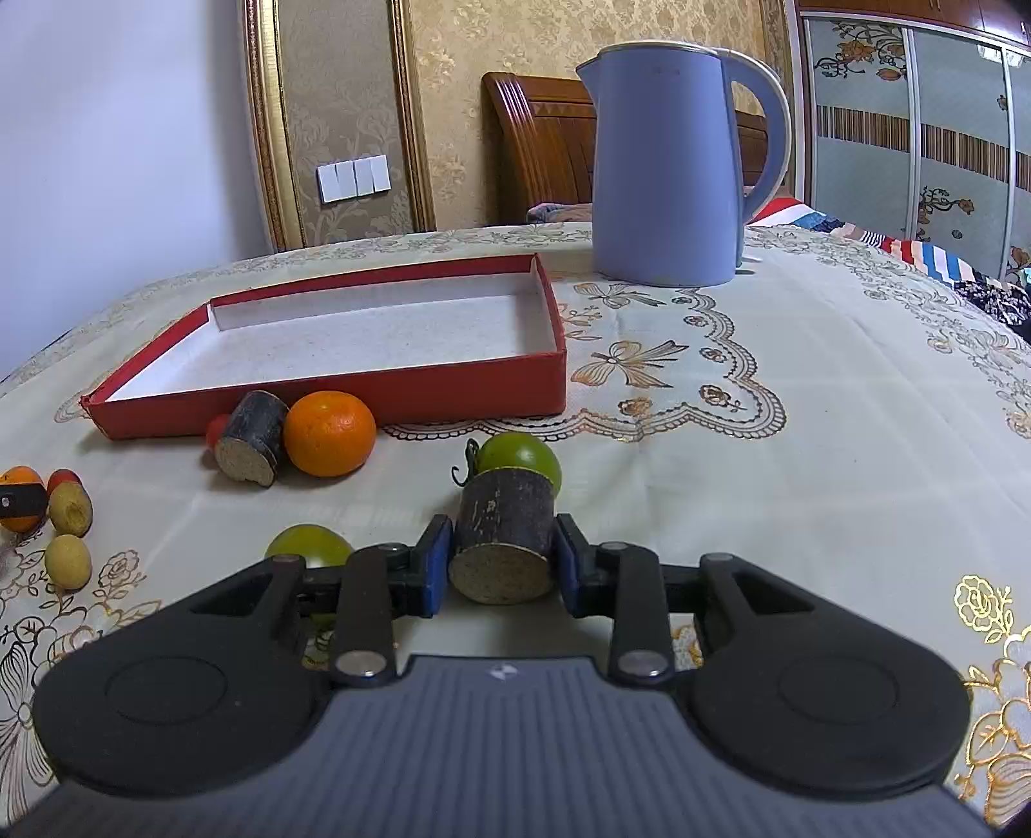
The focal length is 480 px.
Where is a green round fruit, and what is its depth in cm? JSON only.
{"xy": [513, 449], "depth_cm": 15.7}
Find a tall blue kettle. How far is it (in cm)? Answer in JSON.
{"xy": [671, 205], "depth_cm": 37.7}
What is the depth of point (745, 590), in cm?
7.6
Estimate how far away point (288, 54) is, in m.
0.774
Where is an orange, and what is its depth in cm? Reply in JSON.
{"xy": [327, 428], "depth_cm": 20.2}
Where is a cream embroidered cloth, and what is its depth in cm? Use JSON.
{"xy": [821, 417], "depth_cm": 21.6}
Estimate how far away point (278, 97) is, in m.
0.799
